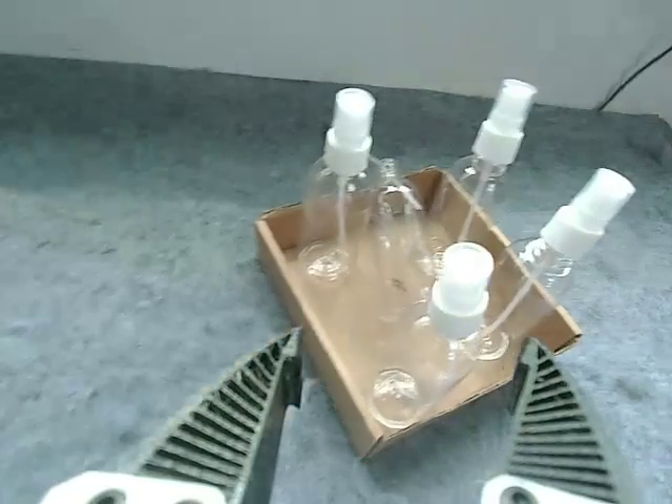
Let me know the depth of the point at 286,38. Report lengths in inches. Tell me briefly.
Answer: The estimated depth of the point at 286,38 from the camera is 17.3 inches.
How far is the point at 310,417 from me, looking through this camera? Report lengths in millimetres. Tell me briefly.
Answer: From the lens, the point at 310,417 is about 279 millimetres away.
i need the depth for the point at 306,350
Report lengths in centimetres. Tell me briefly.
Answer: The range from the camera to the point at 306,350 is 30.0 centimetres.
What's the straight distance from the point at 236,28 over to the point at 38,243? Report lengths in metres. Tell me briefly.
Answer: Going straight from the point at 236,28 to the point at 38,243 covers 0.249 metres.
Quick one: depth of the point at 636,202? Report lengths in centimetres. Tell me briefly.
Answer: Looking through the camera, the point at 636,202 is about 45.5 centimetres away.
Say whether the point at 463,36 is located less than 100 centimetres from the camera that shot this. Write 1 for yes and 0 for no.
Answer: 1
